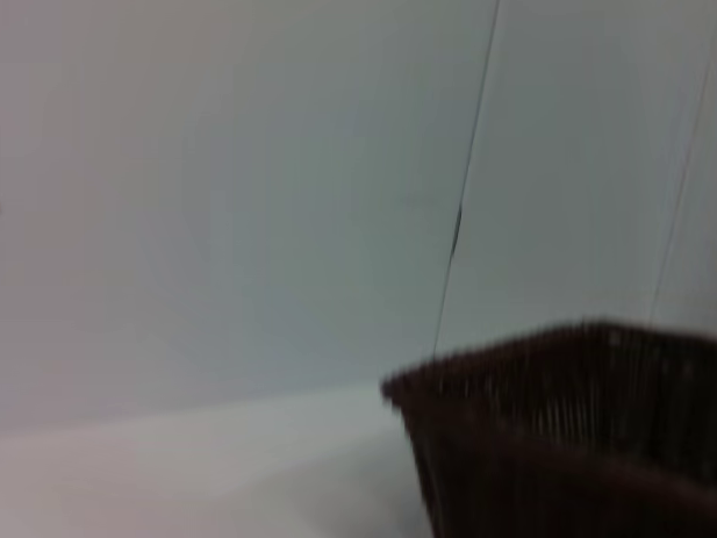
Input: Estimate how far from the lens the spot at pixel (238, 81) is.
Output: 46.1 cm
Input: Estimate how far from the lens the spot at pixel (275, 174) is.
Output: 49.3 cm
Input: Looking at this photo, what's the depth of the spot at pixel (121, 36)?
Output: 41.5 cm
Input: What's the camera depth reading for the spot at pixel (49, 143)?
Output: 41.0 cm
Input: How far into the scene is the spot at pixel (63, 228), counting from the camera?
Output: 42.6 cm
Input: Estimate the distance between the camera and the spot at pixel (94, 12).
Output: 40.4 cm
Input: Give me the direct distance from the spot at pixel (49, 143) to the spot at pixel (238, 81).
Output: 12.3 cm
